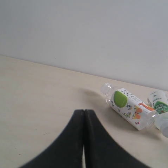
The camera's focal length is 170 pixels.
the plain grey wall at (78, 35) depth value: 65.5 centimeters
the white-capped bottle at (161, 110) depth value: 45.5 centimeters
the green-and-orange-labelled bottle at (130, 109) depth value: 46.2 centimeters
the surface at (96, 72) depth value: 74.3 centimeters
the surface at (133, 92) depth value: 68.4 centimeters
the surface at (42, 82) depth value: 58.0 centimeters
